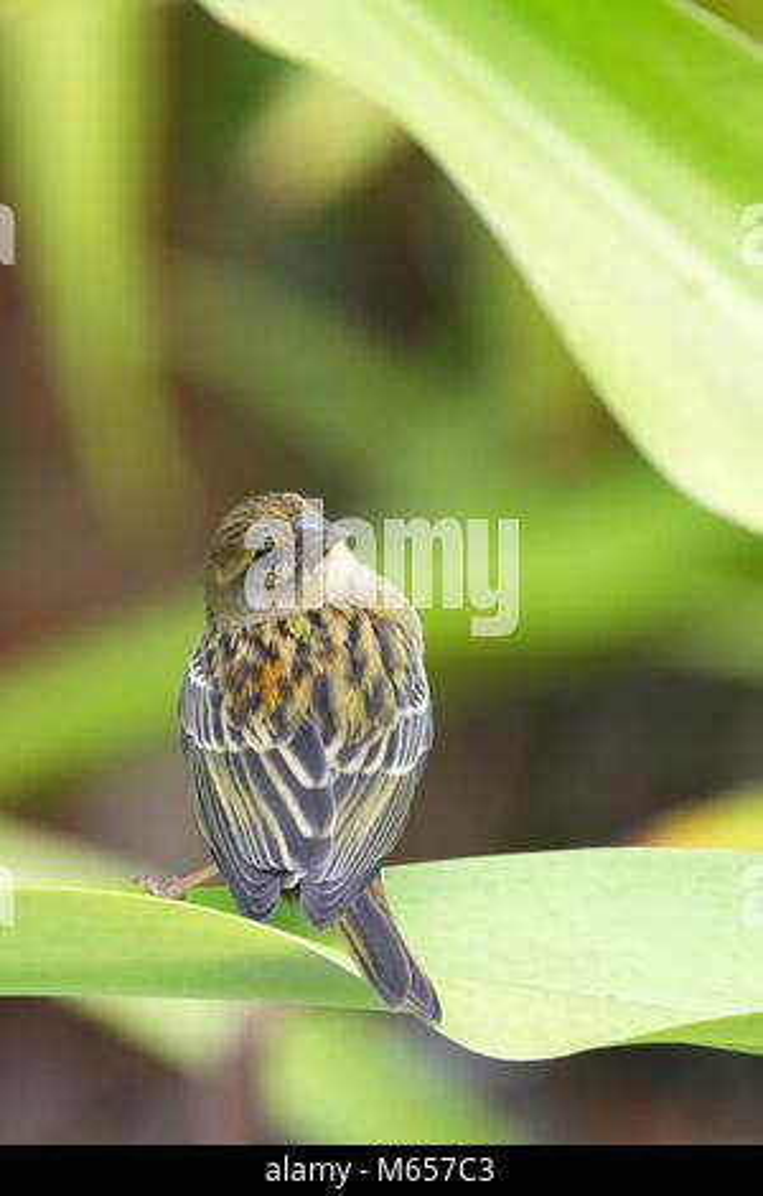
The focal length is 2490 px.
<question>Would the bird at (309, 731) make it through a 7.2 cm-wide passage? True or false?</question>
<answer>True.</answer>
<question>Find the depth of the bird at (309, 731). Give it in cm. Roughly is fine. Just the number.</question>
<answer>54</answer>
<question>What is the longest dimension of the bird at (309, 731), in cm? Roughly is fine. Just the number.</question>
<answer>11</answer>
